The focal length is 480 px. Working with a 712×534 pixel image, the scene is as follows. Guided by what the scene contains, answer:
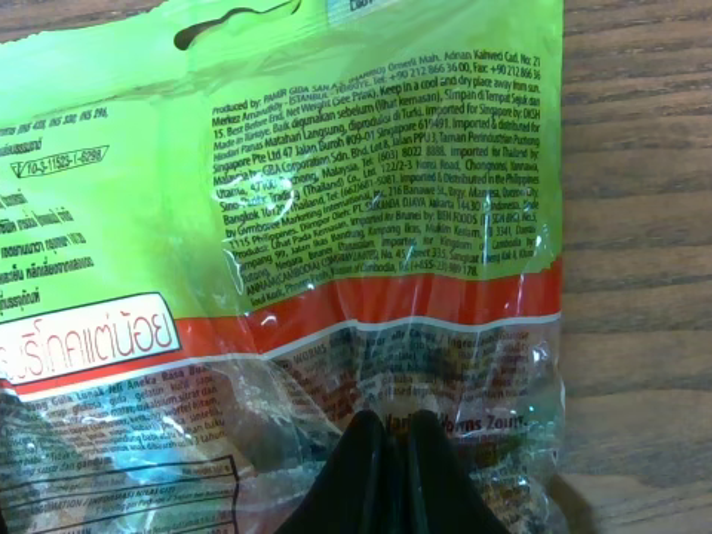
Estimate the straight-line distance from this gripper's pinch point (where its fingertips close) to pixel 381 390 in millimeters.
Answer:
12

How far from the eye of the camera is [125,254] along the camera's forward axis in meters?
0.106

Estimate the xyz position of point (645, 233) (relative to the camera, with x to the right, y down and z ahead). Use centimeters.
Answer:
(7.0, -0.8, 11.1)

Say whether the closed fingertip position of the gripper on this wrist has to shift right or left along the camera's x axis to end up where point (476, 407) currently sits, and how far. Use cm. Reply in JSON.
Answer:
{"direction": "right", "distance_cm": 2.1}

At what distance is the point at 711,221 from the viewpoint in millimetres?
111

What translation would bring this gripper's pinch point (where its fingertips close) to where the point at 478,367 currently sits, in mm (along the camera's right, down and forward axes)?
(21, -12, 11)

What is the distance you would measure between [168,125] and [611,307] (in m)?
0.111

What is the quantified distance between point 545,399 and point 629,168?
6.0cm

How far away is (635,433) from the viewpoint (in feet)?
0.359

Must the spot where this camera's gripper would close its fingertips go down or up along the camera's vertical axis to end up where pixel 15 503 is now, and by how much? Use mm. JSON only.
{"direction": "down", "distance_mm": 18}

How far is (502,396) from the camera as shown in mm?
106

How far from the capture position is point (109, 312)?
0.342 feet

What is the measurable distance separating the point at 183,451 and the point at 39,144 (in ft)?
0.244

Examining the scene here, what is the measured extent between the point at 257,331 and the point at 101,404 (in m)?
0.036

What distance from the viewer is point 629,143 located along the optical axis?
11.2cm

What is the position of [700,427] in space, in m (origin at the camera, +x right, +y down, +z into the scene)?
(0.083, 0.039, 0.109)

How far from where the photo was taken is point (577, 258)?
0.112 m

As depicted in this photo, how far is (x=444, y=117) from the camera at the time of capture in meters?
0.105

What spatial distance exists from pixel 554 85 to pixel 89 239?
0.110m

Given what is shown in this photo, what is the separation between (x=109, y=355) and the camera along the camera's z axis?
0.104m

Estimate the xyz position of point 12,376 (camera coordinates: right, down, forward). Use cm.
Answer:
(-7.1, 2.3, 10.4)

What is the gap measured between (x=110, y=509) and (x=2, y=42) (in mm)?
114
